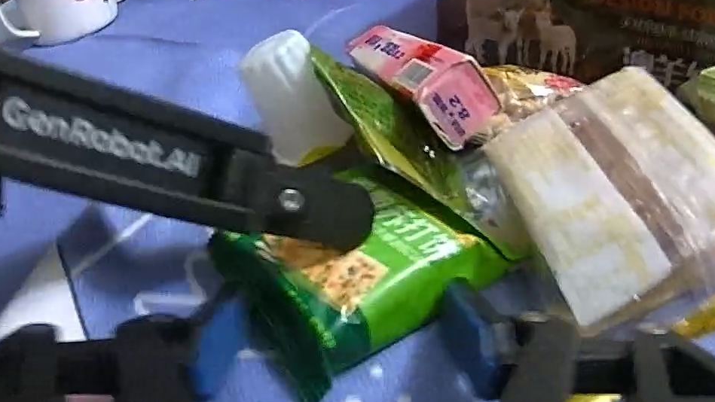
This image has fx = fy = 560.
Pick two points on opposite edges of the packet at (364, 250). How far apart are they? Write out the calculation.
True size ≈ 6.4 cm
Edges: (257, 324), (434, 202)
Size in pixels = √((434 − 257)² + (324 − 202)²) = 215 px
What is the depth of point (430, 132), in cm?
19.7
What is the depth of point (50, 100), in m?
0.087
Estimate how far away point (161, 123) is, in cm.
9.8
